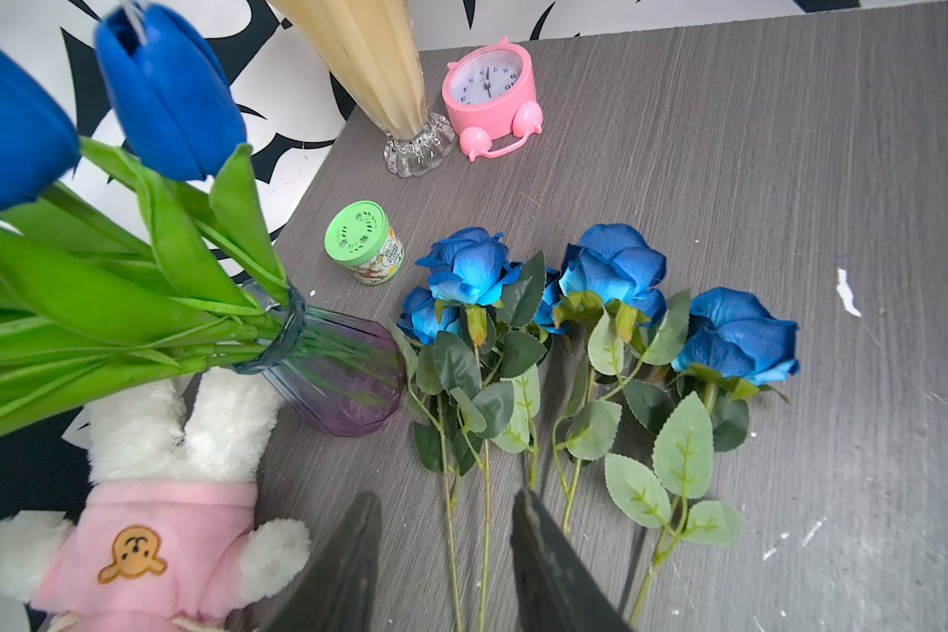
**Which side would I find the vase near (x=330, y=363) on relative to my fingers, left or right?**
left

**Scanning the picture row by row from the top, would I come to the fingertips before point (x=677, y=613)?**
yes

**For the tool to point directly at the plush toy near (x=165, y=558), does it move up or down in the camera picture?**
down

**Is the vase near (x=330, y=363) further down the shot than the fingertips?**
no

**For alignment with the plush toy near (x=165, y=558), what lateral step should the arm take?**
19.2 cm to the left

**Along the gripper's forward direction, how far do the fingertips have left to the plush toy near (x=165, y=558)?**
approximately 8.9 cm

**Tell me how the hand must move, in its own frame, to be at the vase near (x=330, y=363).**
7.3 cm to the left, then 5.3 cm down, then 13.8 cm forward

